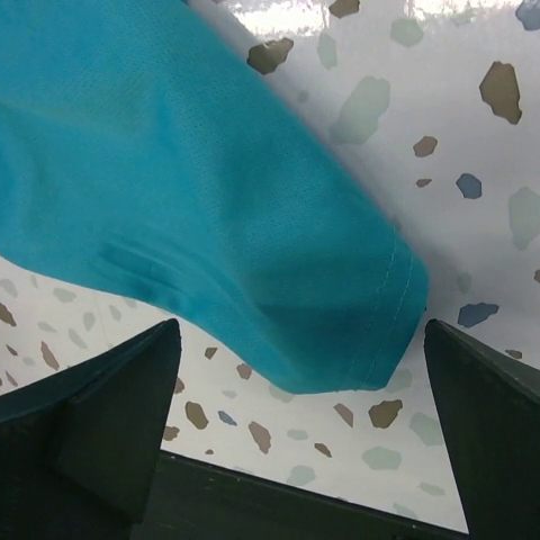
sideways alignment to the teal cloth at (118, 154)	2.9 inches left
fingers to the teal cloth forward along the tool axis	2.6 inches
